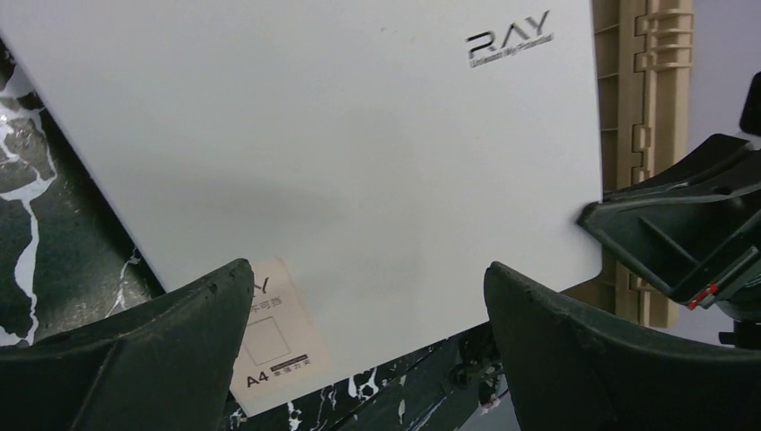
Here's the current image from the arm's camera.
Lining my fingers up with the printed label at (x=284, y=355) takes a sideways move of 48 millimetres to the left.
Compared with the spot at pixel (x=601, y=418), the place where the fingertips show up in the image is higher.
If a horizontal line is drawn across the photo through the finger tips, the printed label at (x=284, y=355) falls below it.
